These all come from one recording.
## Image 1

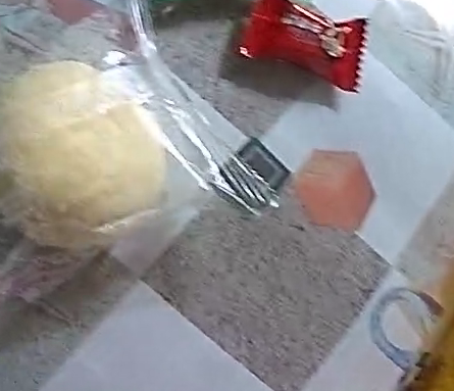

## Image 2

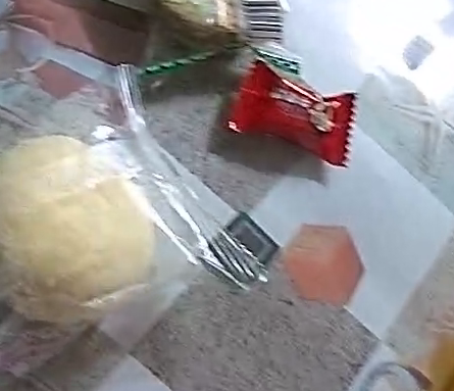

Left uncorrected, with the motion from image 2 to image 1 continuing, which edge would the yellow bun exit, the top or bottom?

Top.

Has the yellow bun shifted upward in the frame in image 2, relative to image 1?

No.

